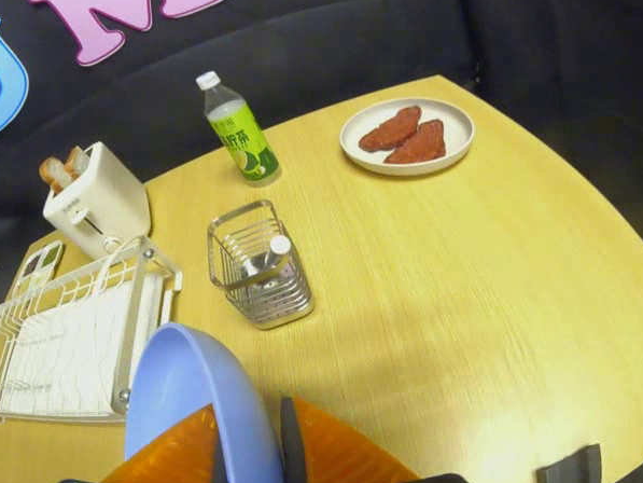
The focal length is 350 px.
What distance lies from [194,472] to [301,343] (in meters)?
0.247

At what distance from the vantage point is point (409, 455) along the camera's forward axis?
0.211 m

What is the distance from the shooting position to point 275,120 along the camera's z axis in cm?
73.5

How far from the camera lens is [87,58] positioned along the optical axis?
49.0 centimetres

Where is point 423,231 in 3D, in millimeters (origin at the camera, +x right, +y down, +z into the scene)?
(112, -14, 374)

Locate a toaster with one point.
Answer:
[97, 197]

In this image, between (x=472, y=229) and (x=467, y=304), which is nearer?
(x=467, y=304)

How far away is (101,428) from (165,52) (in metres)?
0.734

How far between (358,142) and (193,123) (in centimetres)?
38.1

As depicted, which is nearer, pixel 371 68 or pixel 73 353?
pixel 73 353

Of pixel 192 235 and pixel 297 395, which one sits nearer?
pixel 297 395

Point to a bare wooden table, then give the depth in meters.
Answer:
(479, 311), 0.284 meters

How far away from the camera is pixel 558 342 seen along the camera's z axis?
0.768 feet

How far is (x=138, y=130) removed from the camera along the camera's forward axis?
0.647 metres

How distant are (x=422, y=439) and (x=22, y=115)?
0.909 metres

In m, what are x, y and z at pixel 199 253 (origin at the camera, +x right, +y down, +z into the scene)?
(-0.169, 0.019, 0.471)

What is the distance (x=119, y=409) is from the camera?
0.257 m

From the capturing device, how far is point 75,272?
41.8cm

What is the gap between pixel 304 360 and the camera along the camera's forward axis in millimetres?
304
